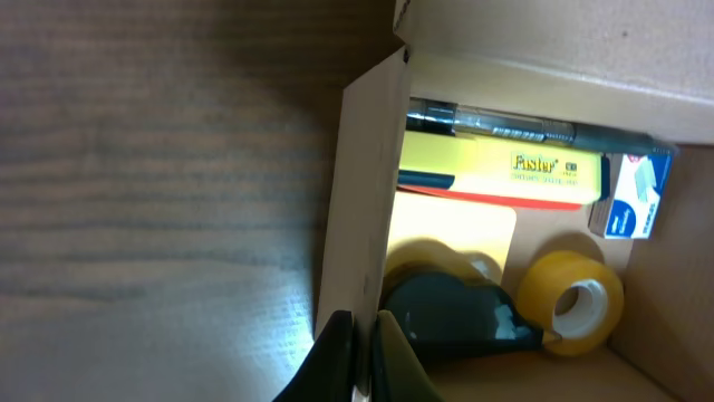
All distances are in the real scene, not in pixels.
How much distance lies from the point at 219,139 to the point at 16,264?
0.11m

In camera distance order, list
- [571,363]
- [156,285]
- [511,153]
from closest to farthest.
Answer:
[511,153]
[156,285]
[571,363]

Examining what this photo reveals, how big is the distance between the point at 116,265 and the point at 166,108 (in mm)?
77

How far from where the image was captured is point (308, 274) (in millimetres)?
185

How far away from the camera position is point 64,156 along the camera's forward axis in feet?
0.50

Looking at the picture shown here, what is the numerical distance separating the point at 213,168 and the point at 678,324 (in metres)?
0.24

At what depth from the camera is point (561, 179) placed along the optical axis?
159mm

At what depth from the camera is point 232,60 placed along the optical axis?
15.7cm

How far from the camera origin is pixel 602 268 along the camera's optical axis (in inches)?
7.64

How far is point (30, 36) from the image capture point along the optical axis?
5.60 inches

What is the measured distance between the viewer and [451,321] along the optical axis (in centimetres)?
16.7

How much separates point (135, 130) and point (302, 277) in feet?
0.33

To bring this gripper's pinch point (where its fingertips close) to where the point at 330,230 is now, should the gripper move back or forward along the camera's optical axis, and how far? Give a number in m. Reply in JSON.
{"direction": "forward", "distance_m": 0.070}

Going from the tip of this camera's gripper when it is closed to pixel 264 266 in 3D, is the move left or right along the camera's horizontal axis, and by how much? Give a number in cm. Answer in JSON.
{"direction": "left", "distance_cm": 4.6}

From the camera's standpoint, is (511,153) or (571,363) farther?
(571,363)

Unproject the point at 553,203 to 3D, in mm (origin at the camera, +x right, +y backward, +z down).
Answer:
(94, -174, 1)

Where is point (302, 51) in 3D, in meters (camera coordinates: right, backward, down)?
(-0.026, -0.161, -0.067)

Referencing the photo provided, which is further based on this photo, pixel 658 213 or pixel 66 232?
pixel 658 213

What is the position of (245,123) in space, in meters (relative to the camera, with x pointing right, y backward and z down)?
(-0.052, -0.164, -0.035)

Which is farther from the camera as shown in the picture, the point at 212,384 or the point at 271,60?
the point at 212,384

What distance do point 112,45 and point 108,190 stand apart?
0.06 metres

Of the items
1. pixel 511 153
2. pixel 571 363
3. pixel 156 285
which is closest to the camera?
pixel 511 153

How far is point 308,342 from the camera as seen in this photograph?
19.4 cm

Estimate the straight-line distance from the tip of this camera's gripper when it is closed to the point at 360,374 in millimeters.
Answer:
12

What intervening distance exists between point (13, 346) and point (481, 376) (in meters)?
0.22

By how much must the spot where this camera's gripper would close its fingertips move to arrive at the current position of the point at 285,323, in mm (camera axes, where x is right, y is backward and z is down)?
(-38, -94, 30)

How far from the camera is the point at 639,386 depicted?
0.615 feet
